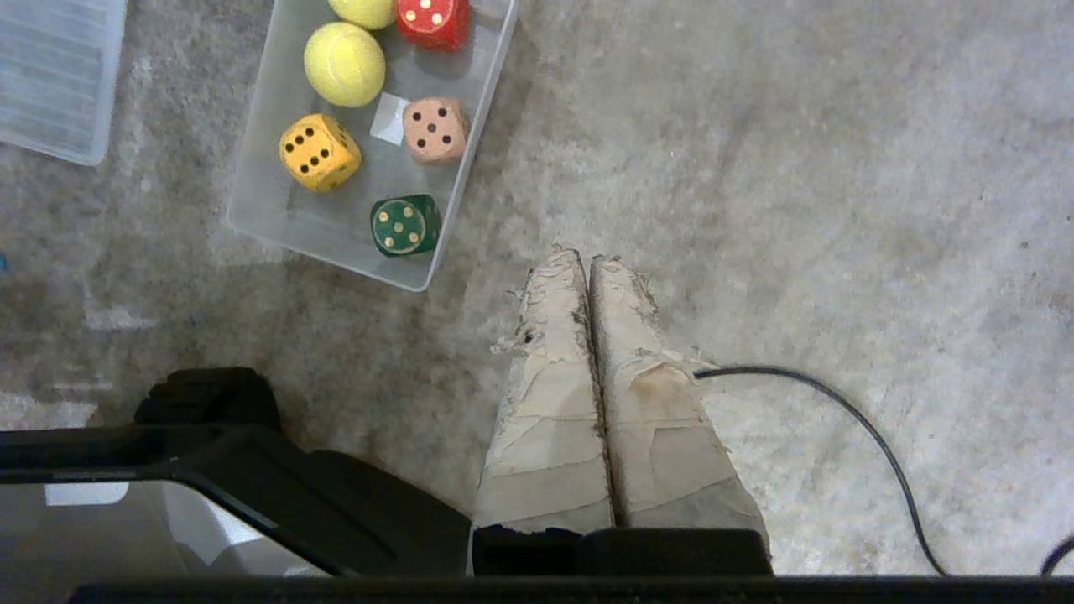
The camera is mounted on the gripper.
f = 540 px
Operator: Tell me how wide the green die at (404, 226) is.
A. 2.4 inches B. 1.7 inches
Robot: A
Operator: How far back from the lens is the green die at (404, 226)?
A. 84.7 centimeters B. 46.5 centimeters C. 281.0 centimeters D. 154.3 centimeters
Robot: B
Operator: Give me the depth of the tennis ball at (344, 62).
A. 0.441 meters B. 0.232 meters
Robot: A
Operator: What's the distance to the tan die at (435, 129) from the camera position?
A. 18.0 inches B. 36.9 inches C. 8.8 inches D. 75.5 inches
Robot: A
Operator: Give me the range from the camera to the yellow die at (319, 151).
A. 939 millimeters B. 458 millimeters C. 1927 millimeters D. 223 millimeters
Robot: B
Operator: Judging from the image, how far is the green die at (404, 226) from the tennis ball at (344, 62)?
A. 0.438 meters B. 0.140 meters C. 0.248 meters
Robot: B
